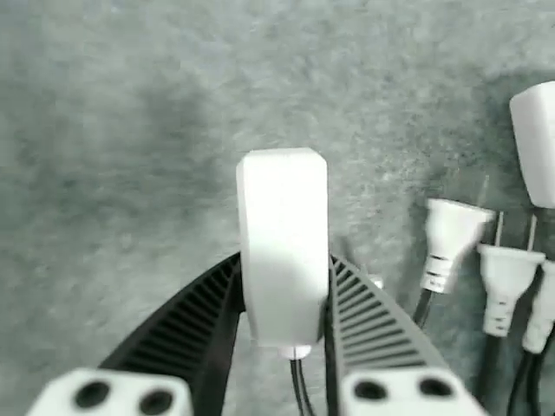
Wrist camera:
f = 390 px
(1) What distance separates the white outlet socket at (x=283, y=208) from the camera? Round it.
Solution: It's roughly 10 cm from the lens.
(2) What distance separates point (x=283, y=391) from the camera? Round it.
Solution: It's roughly 18 cm from the lens.
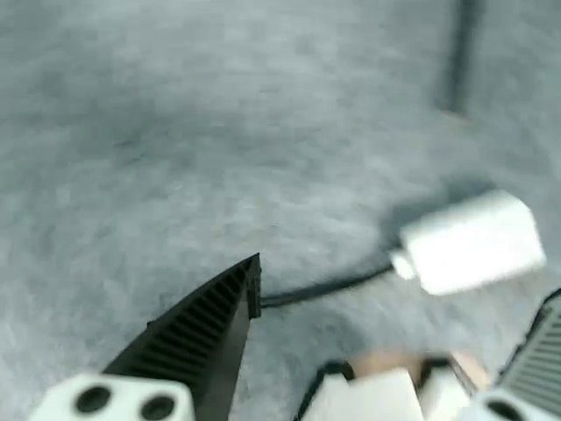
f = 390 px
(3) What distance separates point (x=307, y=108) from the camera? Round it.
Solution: It's roughly 18 cm from the lens.
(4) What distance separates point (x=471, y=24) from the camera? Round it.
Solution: It's roughly 16 cm from the lens.
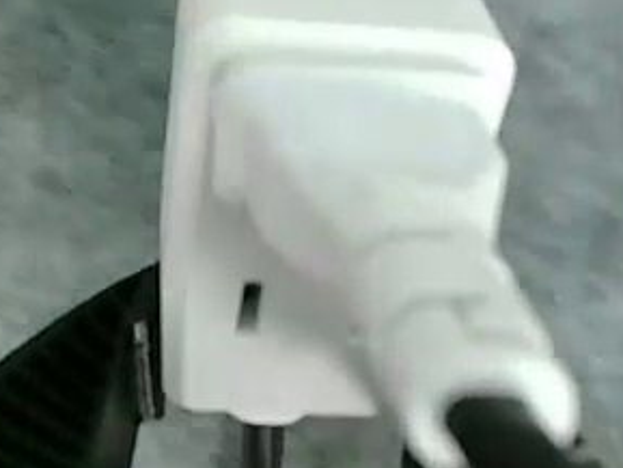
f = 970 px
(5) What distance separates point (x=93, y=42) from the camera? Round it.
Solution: It's roughly 15 cm from the lens.
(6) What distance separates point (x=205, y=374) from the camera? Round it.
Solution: It's roughly 12 cm from the lens.
